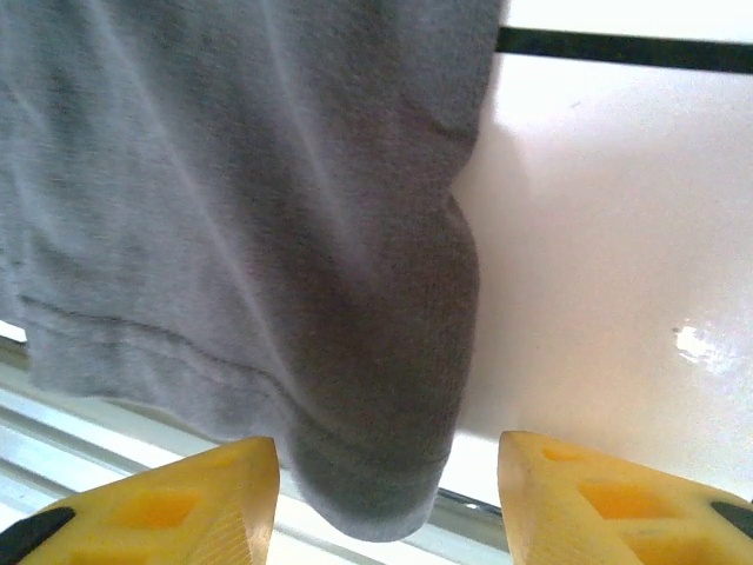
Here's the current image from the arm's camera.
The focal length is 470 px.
depth of the charcoal-grey cloth t-shirt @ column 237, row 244: 91 millimeters
fingertip-to-charcoal-grey cloth t-shirt lateral offset: 30 millimeters left
Image up/down needed from the gripper axis for the charcoal-grey cloth t-shirt: Up
